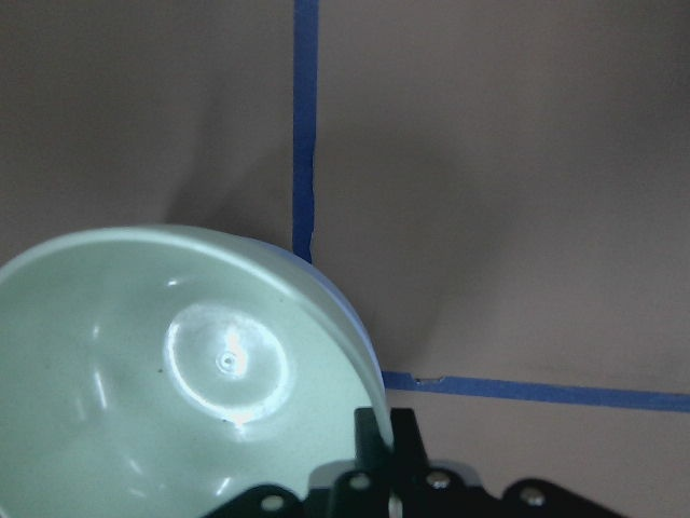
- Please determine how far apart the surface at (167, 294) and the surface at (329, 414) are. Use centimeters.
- The 3D distance between the surface at (167, 294) and the surface at (329, 414) comes to 7.7 centimeters.
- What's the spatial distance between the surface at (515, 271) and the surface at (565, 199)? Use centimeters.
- The surface at (565, 199) lies at a distance from the surface at (515, 271) of about 3.7 centimeters.
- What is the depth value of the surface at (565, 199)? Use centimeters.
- The camera sees the surface at (565, 199) at a depth of 21.2 centimeters.
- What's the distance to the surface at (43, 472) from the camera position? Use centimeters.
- The surface at (43, 472) is at a depth of 16.3 centimeters.
